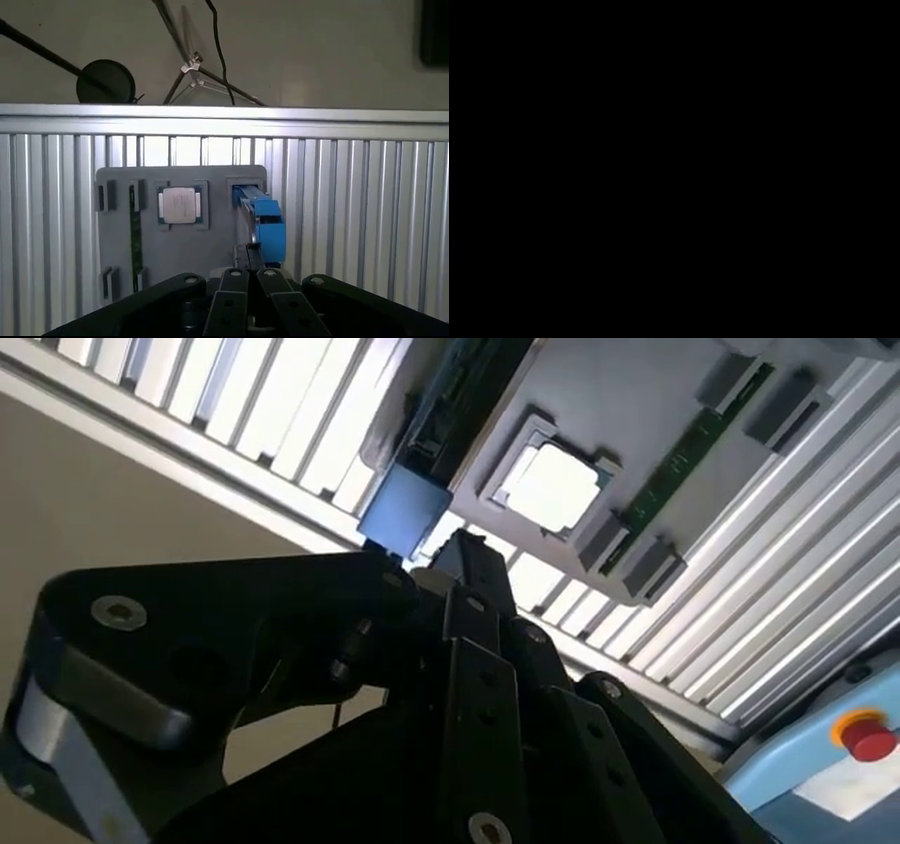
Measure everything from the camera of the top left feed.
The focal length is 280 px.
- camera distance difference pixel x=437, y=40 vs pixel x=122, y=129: 29.4 inches
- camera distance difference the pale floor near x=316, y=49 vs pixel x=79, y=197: 31.6 inches
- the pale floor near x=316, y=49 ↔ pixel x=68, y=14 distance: 41.3 inches
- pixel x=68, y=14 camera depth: 45.3 inches
